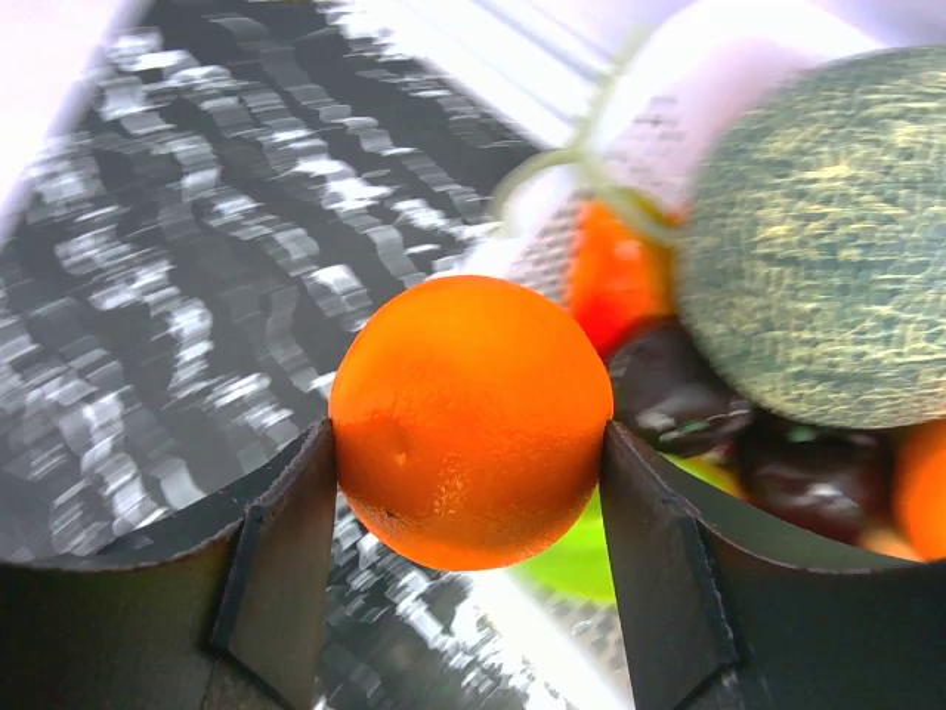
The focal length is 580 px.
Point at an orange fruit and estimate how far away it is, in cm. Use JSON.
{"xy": [470, 407], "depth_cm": 12.2}
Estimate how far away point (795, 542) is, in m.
0.073
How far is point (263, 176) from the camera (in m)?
0.415
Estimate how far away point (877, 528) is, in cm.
21.6
